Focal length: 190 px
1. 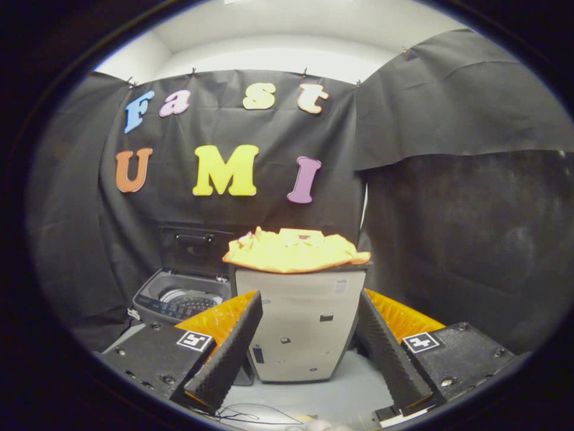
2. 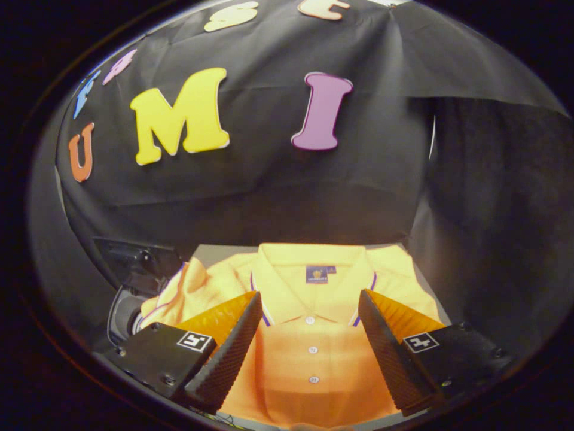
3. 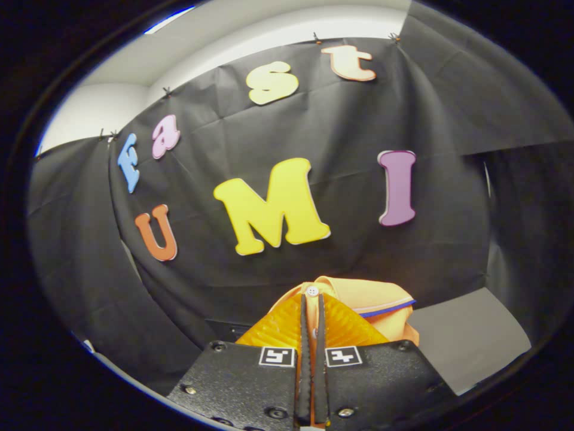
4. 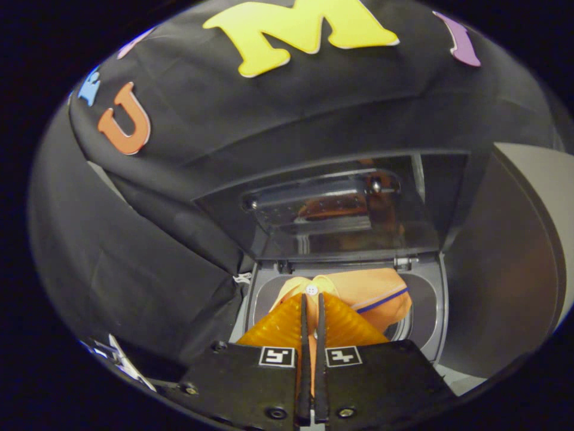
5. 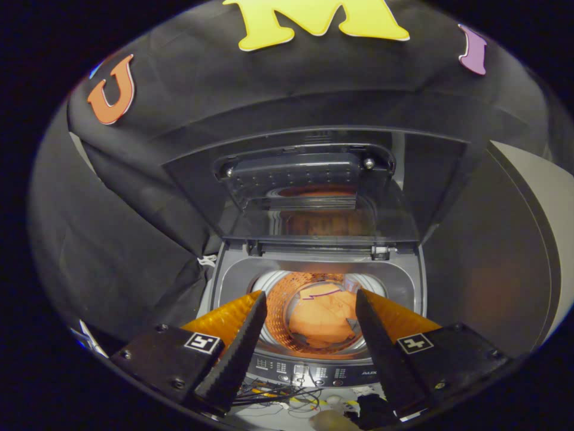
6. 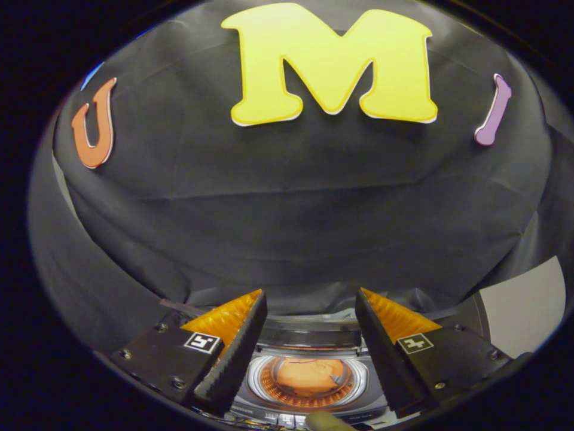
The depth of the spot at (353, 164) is 35.0 centimeters.
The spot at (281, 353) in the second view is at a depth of 13.2 centimeters.
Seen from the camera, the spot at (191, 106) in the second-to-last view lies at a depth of 37.9 centimeters.
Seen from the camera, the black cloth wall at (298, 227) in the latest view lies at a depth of 48.4 centimeters.
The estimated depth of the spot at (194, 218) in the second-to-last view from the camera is 88.9 centimeters.
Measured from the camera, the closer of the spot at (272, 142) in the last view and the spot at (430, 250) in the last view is the spot at (272, 142) in the last view.
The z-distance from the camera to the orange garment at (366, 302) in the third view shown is 13.0 centimeters.
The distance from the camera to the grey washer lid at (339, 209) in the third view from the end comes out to 20.4 centimeters.
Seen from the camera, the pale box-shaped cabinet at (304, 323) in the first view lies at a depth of 46.6 centimeters.
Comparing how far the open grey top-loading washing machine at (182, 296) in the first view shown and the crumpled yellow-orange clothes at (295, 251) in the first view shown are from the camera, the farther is the open grey top-loading washing machine.
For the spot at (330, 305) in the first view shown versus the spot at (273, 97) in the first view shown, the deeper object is the spot at (273, 97) in the first view shown.
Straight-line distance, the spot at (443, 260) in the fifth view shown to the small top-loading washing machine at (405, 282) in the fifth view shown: 9.6 centimeters.
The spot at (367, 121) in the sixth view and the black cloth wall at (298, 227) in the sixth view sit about 32.4 centimeters from each other.
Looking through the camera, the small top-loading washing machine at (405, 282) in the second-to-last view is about 22.3 centimeters away.
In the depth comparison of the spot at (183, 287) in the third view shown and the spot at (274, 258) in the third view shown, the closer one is the spot at (274, 258) in the third view shown.
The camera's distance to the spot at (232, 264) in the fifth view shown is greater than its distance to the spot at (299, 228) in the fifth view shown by 5.2 centimeters.
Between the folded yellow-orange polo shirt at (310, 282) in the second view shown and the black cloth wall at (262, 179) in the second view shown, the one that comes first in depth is the folded yellow-orange polo shirt.
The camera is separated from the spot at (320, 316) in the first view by 46.8 centimeters.
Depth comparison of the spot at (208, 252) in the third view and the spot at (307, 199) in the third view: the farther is the spot at (208, 252) in the third view.
